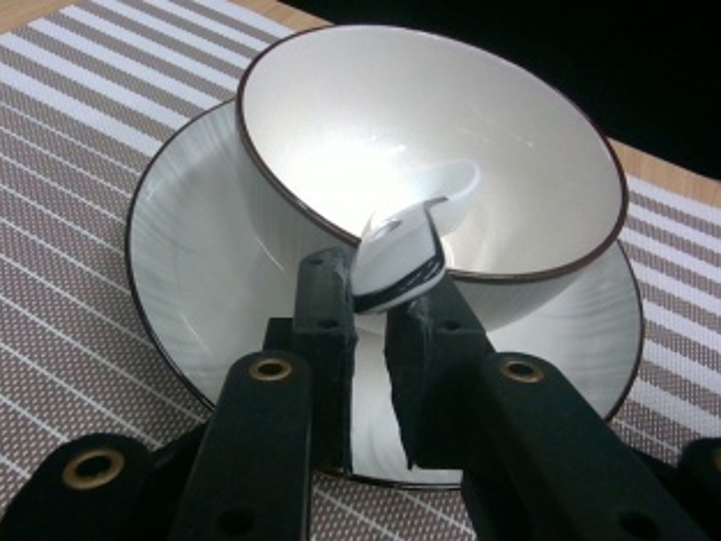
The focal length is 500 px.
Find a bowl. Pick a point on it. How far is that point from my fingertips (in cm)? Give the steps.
Where the fingertips would meet: pixel (362, 310), depth ≈ 11.4 cm
Bowl: pixel (376, 102), depth ≈ 18.2 cm
Ahead = object depth - fingertip depth = 18.2 - 11.4 = 6.8 cm
Right of the fingertips ≈ 1.1 cm
Down from the fingertips ≈ -7.1 cm
Distance = √(ahead² + right² + down²) = √(6.8² + 1.1² + (-7.1)²) = 9.9 cm
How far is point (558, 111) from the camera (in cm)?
16.7
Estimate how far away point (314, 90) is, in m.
0.170
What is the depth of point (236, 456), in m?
0.056
